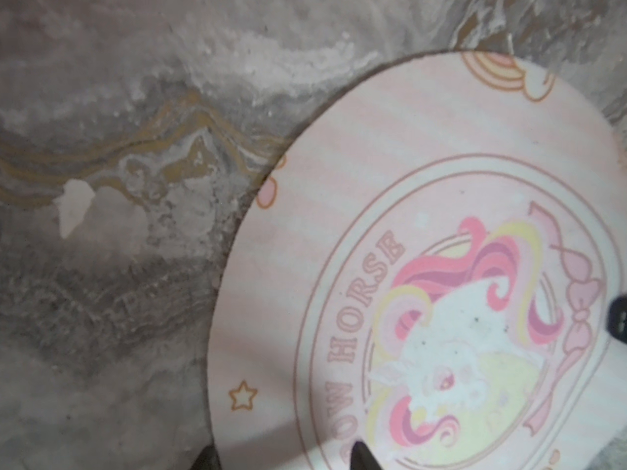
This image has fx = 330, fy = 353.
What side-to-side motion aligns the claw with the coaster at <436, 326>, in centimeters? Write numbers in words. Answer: Five centimetres right.
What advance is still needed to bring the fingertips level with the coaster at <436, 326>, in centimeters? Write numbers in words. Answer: Two centimetres.
